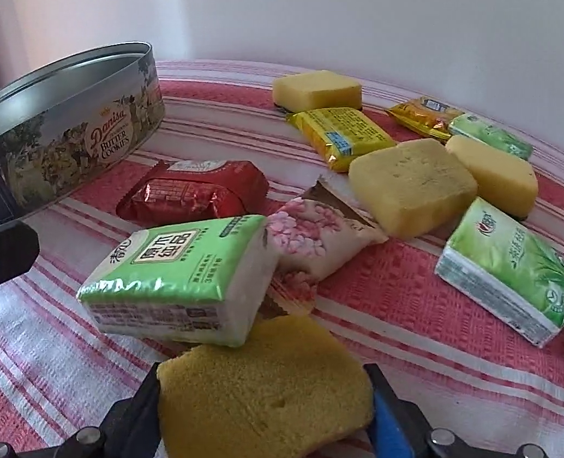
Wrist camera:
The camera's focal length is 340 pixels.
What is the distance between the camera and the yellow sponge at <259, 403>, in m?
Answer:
0.091 m
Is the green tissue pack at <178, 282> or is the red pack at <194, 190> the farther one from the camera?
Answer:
the red pack
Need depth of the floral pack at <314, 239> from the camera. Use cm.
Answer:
14.8 cm
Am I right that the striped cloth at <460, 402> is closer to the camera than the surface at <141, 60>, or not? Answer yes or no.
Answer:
yes
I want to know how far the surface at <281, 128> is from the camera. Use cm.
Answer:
28.0 cm
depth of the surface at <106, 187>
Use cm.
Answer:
22.5 cm
